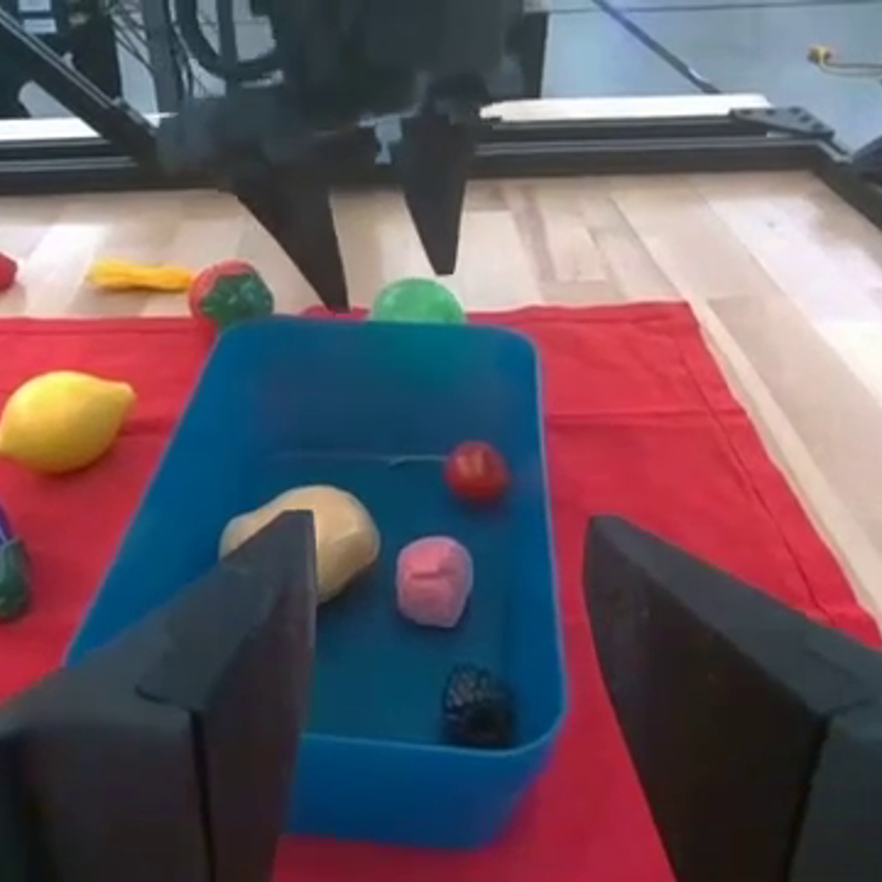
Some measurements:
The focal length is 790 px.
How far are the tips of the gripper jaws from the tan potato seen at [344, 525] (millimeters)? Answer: 173mm
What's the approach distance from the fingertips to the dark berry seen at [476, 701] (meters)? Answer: 0.104m
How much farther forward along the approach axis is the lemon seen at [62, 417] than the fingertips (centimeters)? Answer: 22.3cm
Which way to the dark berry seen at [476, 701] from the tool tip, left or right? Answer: Right
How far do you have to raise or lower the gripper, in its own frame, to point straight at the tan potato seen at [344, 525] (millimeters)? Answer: Down 72mm
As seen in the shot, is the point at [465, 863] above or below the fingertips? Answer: Below
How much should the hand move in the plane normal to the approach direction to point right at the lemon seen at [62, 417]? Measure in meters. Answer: Left 0.144m, down 0.055m
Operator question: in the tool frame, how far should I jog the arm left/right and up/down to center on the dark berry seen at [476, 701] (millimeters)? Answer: Right 21mm, down 106mm
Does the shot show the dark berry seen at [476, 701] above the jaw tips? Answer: No
